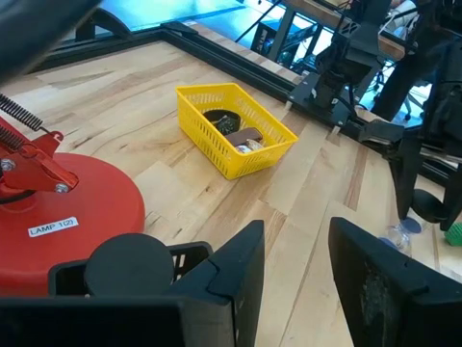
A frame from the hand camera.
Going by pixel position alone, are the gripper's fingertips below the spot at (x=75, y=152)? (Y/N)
Y.
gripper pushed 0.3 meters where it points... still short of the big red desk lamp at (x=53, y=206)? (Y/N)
N
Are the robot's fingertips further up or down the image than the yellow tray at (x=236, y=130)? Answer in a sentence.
The robot's fingertips are further down in the image.
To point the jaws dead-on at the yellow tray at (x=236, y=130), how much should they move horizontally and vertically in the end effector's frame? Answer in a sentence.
It's 66 millimeters to the left and 42 millimeters down in the gripper's frame.
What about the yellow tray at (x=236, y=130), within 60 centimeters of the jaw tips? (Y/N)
Y
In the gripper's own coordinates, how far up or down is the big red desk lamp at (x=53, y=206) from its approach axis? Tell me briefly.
It's 59 millimeters down.
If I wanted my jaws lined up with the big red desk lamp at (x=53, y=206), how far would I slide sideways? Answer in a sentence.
Seen from the wrist camera, the big red desk lamp at (x=53, y=206) is offset from the fingertips by 197 millimeters to the left.
